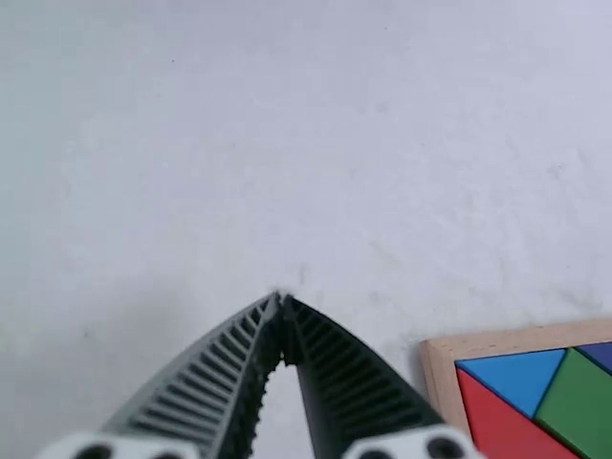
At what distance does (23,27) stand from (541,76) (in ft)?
0.966

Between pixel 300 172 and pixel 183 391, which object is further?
pixel 300 172

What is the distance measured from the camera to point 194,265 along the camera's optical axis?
0.188 m

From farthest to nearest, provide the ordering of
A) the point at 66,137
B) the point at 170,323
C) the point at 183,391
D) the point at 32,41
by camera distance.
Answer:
the point at 32,41, the point at 66,137, the point at 170,323, the point at 183,391

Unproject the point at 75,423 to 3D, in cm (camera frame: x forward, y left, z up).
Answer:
(16.0, 8.5, -7.1)

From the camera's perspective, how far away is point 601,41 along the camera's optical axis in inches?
10.45

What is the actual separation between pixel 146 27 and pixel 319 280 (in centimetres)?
17.7

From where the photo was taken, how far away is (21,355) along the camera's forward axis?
0.168 meters

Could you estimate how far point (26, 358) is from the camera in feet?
0.551

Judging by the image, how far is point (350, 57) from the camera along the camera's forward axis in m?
0.246

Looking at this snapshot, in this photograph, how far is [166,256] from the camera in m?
0.189

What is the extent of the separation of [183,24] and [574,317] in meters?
0.251

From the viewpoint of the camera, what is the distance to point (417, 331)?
0.183 metres

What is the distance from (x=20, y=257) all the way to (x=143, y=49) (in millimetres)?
128

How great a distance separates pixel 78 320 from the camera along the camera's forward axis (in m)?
0.175

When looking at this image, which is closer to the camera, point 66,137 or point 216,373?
point 216,373

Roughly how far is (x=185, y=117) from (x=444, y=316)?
0.517ft

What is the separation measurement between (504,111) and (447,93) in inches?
1.27

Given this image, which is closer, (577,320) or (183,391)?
(183,391)

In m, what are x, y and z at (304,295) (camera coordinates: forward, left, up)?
(0.186, 0.001, -0.028)

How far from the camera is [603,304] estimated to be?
0.635ft

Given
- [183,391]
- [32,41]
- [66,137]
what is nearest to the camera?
[183,391]

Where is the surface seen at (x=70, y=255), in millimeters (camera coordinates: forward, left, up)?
(186, 101, -11)
